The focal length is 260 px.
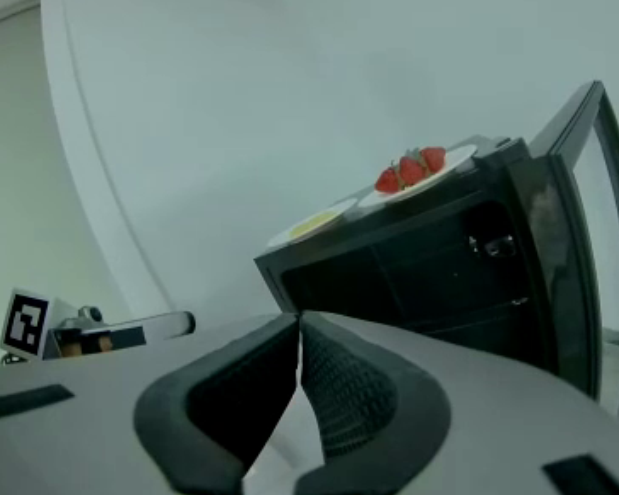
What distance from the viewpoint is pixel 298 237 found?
36.8 centimetres

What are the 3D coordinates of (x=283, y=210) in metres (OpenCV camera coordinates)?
(-0.091, -0.126, 0.869)

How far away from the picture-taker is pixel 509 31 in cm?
42.4

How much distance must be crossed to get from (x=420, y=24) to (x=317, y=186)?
664 mm

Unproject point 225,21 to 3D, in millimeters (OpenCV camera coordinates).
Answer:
(-359, -927, 777)

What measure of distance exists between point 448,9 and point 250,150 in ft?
2.570

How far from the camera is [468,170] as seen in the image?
219 mm

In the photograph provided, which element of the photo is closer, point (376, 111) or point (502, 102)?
point (502, 102)

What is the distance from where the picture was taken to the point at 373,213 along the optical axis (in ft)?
0.935

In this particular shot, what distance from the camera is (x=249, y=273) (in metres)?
0.809

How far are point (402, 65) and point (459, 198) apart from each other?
743 millimetres

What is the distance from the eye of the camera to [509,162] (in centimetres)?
16.6

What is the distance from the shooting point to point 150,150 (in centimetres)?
67.4

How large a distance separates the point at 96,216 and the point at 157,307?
12.15 inches

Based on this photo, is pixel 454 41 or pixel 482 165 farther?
pixel 454 41

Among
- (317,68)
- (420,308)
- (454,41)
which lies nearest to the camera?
(420,308)

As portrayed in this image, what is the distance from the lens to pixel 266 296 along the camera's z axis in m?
0.831

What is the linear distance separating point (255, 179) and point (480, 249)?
706 millimetres

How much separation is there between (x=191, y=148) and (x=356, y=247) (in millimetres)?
678

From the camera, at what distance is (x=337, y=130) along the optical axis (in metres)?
0.976

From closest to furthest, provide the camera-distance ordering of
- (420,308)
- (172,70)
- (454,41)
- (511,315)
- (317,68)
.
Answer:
(511,315) < (420,308) < (454,41) < (172,70) < (317,68)

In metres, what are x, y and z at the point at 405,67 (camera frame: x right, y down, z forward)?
(0.332, -0.587, 0.691)

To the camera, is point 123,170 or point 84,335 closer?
point 84,335
